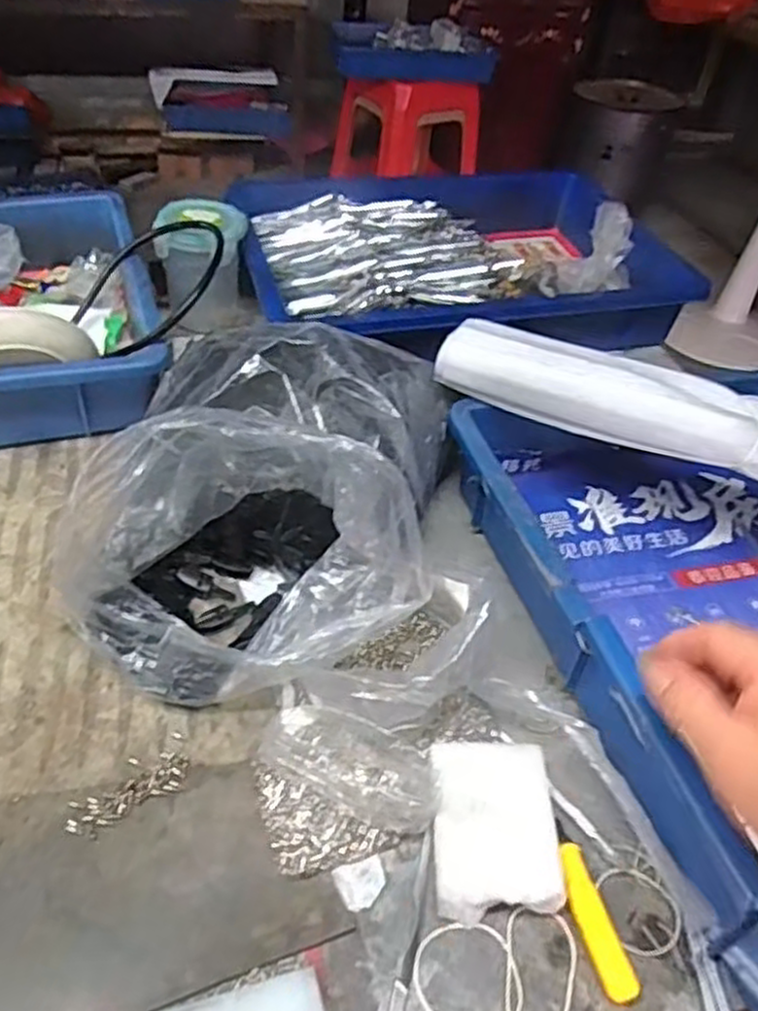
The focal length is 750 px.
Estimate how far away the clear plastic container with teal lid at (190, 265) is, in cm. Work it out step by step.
Edges: (200, 198), (200, 332)
Real size ≈ 12.7 cm
Size in the image = 332 - 198 = 134 px
Depth = focal length · real size / size in the image = 750 · 12.7 / 134 = 71.1 cm
